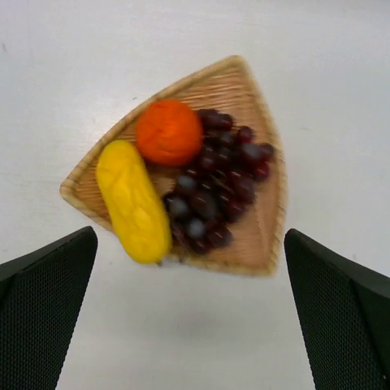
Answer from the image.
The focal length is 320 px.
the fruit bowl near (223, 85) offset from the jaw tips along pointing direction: 236 mm
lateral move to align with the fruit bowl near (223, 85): 27 mm right
